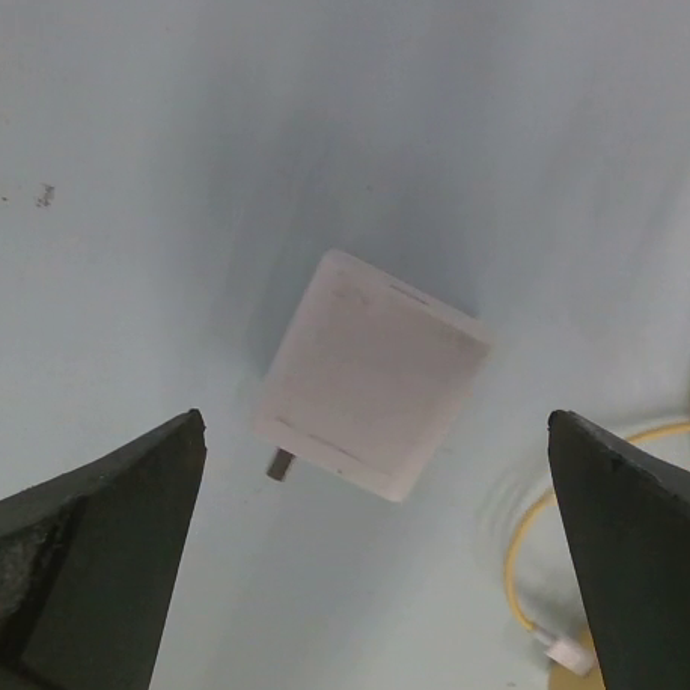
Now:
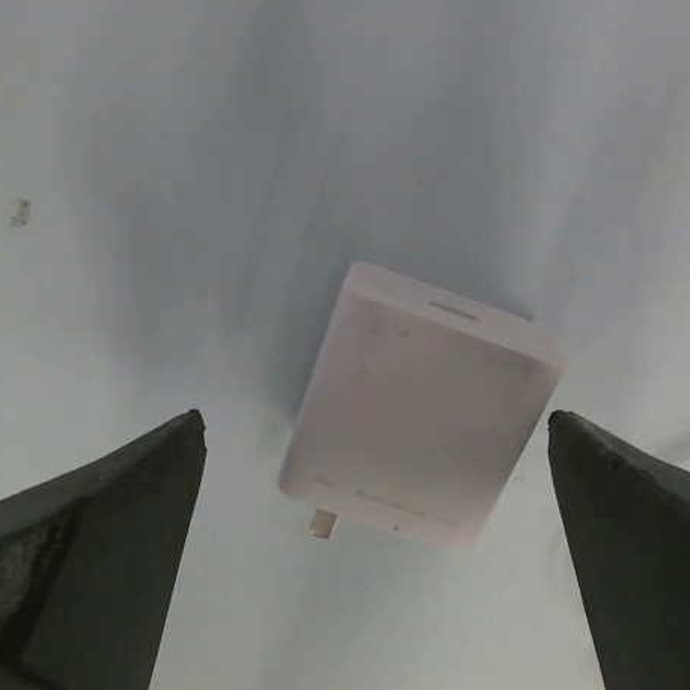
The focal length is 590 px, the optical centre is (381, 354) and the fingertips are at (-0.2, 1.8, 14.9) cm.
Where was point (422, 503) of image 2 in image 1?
[364, 451]
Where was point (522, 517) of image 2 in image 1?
[451, 476]
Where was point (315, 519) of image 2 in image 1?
[275, 460]
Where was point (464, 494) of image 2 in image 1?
[403, 448]
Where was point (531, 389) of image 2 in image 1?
[465, 362]
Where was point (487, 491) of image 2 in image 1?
[422, 448]
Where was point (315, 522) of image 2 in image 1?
[275, 463]
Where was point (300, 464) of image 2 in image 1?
[265, 404]
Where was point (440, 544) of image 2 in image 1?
[377, 490]
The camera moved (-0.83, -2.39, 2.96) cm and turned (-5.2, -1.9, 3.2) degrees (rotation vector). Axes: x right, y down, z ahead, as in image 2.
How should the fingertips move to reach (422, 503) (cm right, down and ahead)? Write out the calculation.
Same point in image 1: (364, 451)
Lens distortion: small
Without the rotation = (364, 451) rotated by (5.2, 1.9, -3.2) degrees = (388, 397)
Shift in y = 397 - 503 = -106 px
Pixels from centre = 397 - 354 = 43 px
Depth = (focal length × move down - pixels from centre × move ahead) / shift = (590 × (-2.39) - 43 × 2.96) / (-106) = (-1410.1 - 127.28) / (-106) = -1537.38 / (-106) = 14.5 cm
Right of the camera = (x - centre x) × depth / focal length = (422 - 381) × 14.5 / 590 = 1.0 cm
Down from the camera = (y - centre y) × depth / focal length = (503 - 354) × 14.5 / 590 = 3.7 cm
Offset = (right, down, depth) - fingertips = (1.0, 3.7, 14.5) - (-0.2, 1.8, 14.9) = (1.2, 1.9, -0.4) cm
Between the fingers? yes
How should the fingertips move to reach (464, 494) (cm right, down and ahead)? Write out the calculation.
Same point in image 1: (403, 448)
Lens distortion: small
Without the rotation = (403, 448) rotated by (5.2, 1.9, -3.2) degrees = (426, 392)
Shift in y = 392 - 494 = -102 px
Pixels from centre = 392 - 354 = 38 px
Depth = (focal length × move down - pixels from centre × move ahead) / shift = (590 × (-2.39) - 38 × 2.96) / (-102) = (-1410.1 - 112.48) / (-102) = -1522.58 / (-102) = 14.9 cm
Right of the camera = (x - centre x) × depth / focal length = (464 - 381) × 14.9 / 590 = 2.1 cm
Down from the camera = (y - centre y) × depth / focal length = (494 - 354) × 14.9 / 590 = 3.5 cm
Offset = (right, down, depth) - fingertips = (2.1, 3.5, 14.9) - (-0.2, 1.8, 14.9) = (2.3, 1.7, 0.0) cm
Between the fingers? maybe
